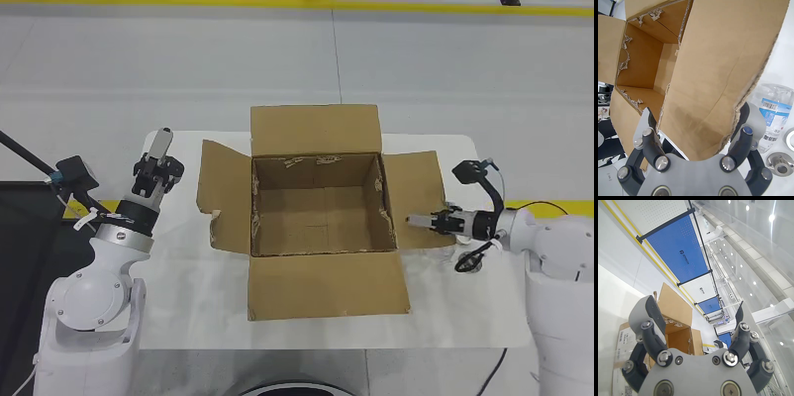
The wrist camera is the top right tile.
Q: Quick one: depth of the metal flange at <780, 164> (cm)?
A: The depth is 17.2 centimeters.
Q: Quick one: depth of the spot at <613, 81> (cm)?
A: The depth is 33.3 centimeters.
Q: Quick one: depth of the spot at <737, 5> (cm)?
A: The depth is 8.2 centimeters.
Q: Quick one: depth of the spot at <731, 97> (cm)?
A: The depth is 9.3 centimeters.
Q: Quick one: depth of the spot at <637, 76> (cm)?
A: The depth is 38.3 centimeters.
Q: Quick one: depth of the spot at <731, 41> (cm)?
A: The depth is 8.9 centimeters.
